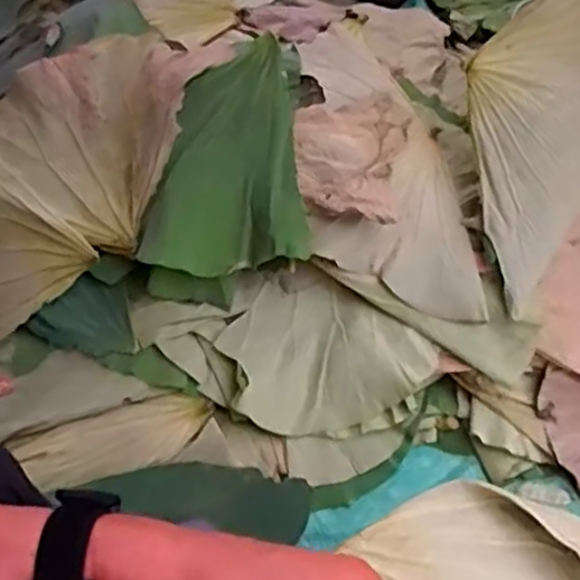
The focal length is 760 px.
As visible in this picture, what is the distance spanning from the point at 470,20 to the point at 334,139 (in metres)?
0.61

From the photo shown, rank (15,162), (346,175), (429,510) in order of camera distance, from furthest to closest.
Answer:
1. (15,162)
2. (346,175)
3. (429,510)

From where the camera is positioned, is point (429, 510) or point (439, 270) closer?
point (429, 510)

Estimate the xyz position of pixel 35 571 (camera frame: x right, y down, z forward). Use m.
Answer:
(-0.109, 0.119, 0.335)

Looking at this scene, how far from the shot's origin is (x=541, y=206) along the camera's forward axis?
941 mm

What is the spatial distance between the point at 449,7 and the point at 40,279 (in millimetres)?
973

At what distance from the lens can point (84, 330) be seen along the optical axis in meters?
0.97

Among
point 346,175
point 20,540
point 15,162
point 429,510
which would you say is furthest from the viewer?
point 15,162

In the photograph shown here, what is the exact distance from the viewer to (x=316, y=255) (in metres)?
0.92

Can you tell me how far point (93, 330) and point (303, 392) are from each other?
28.1cm

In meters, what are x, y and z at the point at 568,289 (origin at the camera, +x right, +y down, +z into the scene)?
(0.360, -0.002, 0.979)

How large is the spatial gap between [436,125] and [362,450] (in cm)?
42.5

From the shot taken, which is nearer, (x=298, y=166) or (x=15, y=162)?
(x=298, y=166)

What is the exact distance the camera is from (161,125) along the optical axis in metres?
0.95

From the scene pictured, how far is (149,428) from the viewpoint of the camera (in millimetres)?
916

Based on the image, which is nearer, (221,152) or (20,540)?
(20,540)

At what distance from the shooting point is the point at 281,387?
3.056 ft

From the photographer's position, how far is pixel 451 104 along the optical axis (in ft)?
3.52

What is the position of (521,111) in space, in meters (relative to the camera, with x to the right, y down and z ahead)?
(0.285, -0.221, 0.915)

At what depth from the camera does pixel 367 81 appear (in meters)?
1.01

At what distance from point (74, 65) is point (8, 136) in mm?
135

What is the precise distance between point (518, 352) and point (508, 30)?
0.39 m

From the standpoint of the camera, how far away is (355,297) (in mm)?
963
